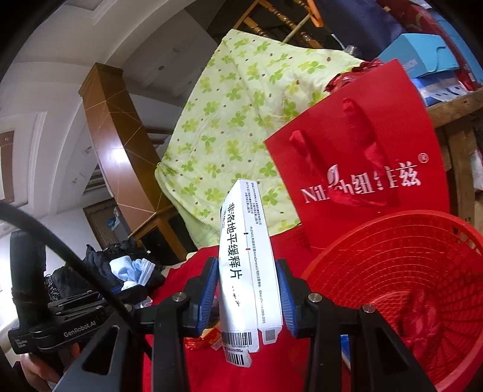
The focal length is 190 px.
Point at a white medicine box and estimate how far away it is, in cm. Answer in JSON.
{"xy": [244, 265], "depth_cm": 10.7}
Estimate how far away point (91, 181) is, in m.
3.166
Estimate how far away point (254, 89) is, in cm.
79.8
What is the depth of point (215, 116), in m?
1.104
